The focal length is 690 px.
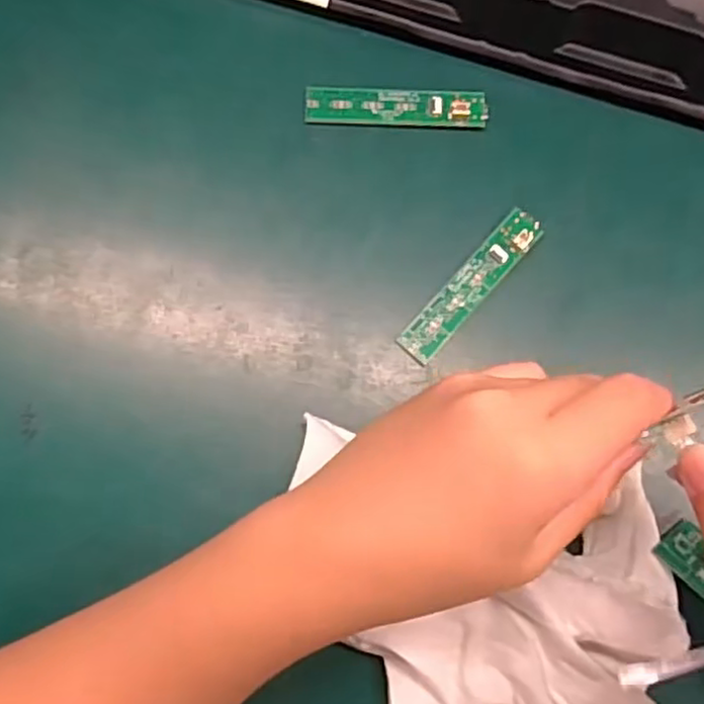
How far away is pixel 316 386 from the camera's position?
0.971ft

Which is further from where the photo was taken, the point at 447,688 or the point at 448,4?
the point at 448,4

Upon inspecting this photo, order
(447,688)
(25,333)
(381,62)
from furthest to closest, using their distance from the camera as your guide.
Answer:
(381,62) > (25,333) > (447,688)

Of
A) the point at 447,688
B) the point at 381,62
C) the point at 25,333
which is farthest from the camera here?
the point at 381,62

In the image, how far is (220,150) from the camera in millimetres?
313

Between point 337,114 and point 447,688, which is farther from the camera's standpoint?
point 337,114

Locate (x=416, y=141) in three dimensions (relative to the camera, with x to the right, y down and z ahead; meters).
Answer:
(0.030, -0.097, 0.317)

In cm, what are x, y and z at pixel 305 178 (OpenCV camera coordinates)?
(-2.1, -7.9, 31.3)

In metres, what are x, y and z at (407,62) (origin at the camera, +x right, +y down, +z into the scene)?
(0.026, -0.138, 0.327)

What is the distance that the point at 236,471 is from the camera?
0.940 ft

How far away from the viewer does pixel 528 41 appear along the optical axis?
1.020 feet

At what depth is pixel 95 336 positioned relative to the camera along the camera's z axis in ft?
0.960

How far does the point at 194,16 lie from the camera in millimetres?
319

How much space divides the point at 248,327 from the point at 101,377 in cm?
6.5

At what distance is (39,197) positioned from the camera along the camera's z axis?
0.304 meters

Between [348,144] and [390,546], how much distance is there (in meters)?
0.198

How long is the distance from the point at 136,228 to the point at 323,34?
0.416 ft

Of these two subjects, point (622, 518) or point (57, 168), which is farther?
point (57, 168)

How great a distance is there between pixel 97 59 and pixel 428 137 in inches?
6.13

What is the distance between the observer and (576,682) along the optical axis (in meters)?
0.256

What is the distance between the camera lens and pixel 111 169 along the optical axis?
12.13 inches

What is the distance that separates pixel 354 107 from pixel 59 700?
261mm
